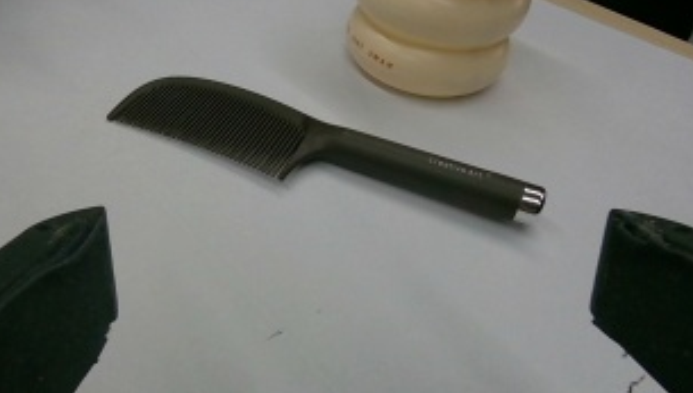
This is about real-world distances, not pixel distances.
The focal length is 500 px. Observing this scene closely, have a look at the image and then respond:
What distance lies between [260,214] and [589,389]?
0.146 meters

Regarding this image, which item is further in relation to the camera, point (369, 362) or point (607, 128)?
point (607, 128)

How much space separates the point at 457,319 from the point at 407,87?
147mm

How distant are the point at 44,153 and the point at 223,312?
127mm

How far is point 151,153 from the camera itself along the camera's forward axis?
238 mm

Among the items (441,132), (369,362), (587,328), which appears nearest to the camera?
(369,362)

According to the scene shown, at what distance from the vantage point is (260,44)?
0.325m

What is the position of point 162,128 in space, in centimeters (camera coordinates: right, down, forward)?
(-9.5, -3.5, 24.8)

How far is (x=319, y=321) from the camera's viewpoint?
188mm

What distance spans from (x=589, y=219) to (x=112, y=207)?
22.4 centimetres

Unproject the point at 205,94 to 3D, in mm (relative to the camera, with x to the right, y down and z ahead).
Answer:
(-77, -56, 265)

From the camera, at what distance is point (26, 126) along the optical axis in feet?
0.786

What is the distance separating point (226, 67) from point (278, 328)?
18.2 cm

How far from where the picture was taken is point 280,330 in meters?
0.183

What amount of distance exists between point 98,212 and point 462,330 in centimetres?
15.3

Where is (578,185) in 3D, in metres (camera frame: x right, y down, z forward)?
(0.120, -0.006, 0.266)

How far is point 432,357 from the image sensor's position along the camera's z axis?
185mm

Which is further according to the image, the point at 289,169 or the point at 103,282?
the point at 289,169

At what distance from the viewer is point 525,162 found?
10.75 inches

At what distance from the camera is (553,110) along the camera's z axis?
314mm

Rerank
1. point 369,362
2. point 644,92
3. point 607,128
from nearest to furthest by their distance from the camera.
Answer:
point 369,362, point 607,128, point 644,92

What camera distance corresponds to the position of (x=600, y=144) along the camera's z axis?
29.4 cm
